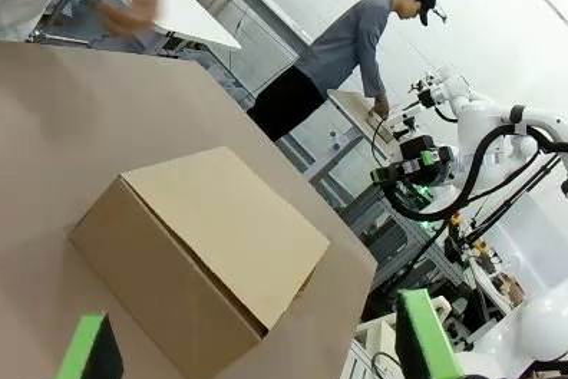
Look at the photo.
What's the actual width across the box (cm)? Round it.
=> 18
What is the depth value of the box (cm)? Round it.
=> 42
